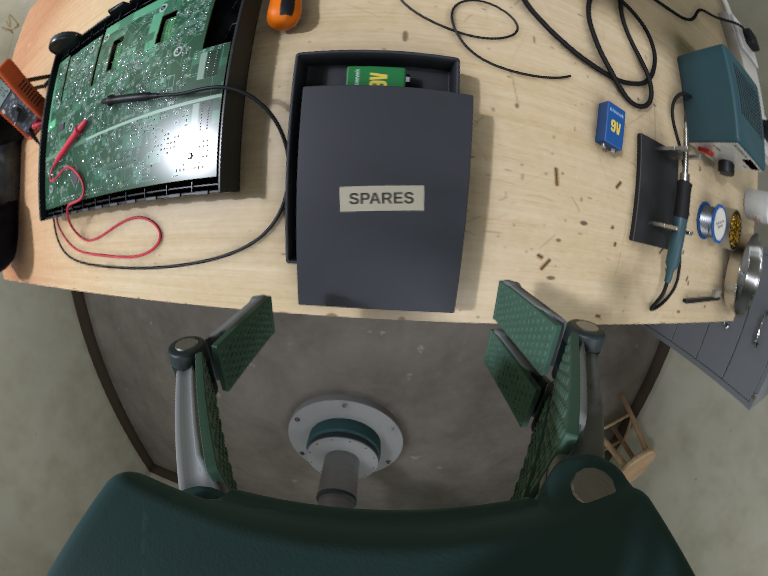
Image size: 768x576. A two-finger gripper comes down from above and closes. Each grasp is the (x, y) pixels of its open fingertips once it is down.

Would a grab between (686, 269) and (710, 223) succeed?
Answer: No

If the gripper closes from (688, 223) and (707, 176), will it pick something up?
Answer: No

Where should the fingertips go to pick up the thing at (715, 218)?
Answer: [[704, 247], [709, 193]]

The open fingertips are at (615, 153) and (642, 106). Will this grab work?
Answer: No

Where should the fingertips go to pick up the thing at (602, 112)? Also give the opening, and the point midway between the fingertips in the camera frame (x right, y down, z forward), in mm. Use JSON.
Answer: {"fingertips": [[593, 89], [617, 167]], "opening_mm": 82, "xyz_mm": [217, -155, 195]}

